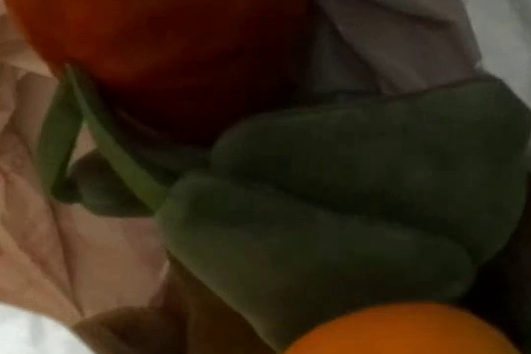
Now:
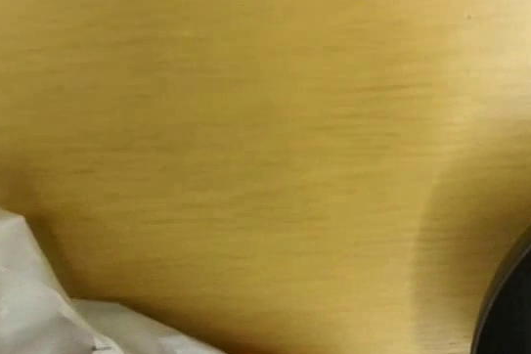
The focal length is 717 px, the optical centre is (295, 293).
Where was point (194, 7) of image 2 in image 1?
out of view
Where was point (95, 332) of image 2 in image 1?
out of view
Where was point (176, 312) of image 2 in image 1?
out of view
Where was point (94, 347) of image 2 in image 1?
out of view
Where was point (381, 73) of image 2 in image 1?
out of view
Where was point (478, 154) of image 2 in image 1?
out of view
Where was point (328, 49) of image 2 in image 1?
out of view
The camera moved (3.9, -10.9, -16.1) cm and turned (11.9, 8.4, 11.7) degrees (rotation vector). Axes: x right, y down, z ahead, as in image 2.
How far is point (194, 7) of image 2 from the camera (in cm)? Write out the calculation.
Same point in image 1: out of view, so can't triangulate
Depth by eye ≈ 29.9 cm
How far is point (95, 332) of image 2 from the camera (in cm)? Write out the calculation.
Same point in image 1: out of view, so can't triangulate
Depth by eye ≈ 33.0 cm
